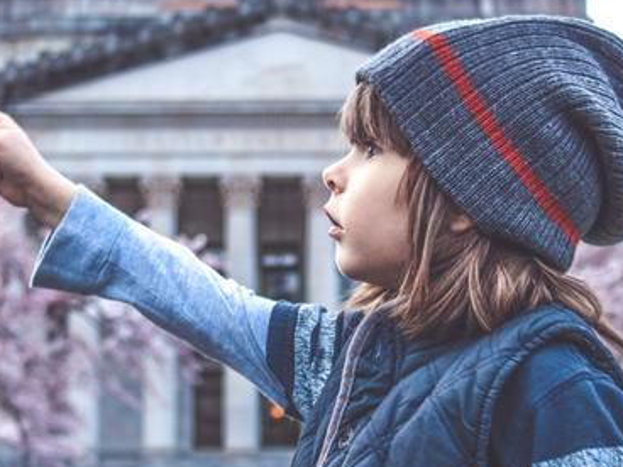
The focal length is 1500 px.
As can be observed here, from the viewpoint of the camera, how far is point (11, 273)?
35271 millimetres

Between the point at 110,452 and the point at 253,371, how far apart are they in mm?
51002

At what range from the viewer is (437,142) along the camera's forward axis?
3149mm

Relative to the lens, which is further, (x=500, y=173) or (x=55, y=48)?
(x=55, y=48)

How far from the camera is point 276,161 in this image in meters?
55.4

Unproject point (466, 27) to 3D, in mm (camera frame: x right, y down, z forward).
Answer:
(332, -442, 3228)

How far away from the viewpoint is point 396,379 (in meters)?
3.23

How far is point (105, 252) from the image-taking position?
3694mm

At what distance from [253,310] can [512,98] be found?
106 centimetres

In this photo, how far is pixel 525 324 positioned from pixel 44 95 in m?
53.5

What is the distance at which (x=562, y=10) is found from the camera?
61.4 metres

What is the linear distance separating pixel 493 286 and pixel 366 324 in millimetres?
378

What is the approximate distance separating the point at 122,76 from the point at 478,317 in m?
53.8

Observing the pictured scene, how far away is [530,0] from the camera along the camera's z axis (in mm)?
62749

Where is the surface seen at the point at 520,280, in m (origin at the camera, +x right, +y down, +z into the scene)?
(0.43, 0.10, 3.12)

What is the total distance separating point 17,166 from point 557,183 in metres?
1.33

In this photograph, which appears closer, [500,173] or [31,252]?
[500,173]

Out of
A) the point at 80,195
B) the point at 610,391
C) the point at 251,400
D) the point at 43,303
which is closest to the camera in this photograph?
the point at 610,391

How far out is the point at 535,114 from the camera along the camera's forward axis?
3.11 metres

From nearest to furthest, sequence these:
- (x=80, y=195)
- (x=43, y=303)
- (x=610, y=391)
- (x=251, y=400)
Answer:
(x=610, y=391)
(x=80, y=195)
(x=43, y=303)
(x=251, y=400)

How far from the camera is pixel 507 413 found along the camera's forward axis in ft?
9.70

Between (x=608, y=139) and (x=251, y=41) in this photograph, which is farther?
(x=251, y=41)

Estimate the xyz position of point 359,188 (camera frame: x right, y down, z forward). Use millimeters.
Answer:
(105, -98, 3280)
